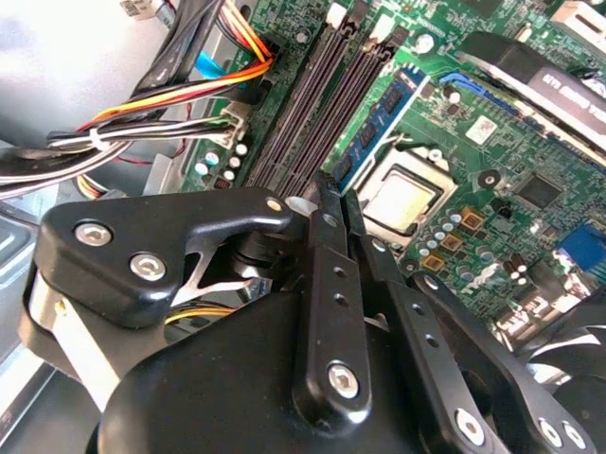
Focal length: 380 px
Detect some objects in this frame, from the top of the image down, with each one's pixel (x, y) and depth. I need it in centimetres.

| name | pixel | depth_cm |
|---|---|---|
| blue RAM stick | [386, 113] | 15.7 |
| green computer motherboard | [497, 241] | 23.6 |

